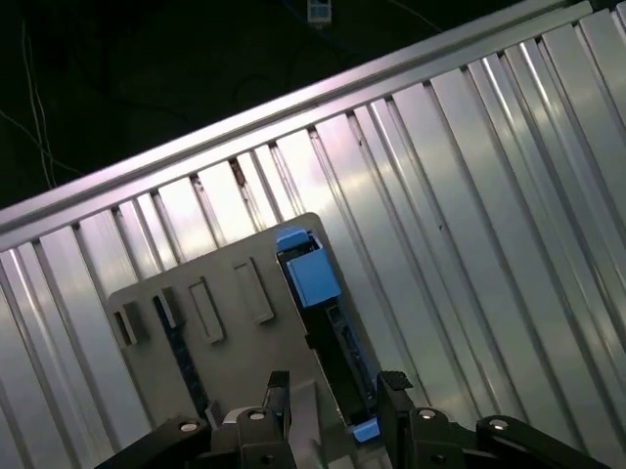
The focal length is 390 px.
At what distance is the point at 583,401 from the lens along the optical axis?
0.36 m

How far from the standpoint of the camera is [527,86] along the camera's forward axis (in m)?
0.37

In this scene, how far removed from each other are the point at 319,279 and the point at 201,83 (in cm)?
118.3

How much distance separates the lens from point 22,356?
0.36 m

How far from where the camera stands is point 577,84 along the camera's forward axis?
0.37 metres

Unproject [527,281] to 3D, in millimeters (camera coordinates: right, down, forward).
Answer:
(206, 41, 365)

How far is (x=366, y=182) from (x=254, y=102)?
3.132 feet

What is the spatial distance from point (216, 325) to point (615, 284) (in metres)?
0.38

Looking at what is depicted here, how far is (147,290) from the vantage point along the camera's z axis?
351mm

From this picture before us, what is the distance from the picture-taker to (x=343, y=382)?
8.08 inches

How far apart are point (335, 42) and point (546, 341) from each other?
112.5 cm

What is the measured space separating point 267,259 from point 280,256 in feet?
0.49

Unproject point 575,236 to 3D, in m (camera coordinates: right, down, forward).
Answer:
(0.254, -0.002, 0.369)

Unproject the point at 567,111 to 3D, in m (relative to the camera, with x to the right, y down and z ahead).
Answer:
(0.252, -0.125, 0.377)

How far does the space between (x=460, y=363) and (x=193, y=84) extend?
3.806 feet

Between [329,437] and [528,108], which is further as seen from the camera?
[528,108]

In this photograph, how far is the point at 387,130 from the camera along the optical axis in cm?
36.9

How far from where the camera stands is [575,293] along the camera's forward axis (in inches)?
14.39

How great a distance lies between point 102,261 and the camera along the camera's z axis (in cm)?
36.1
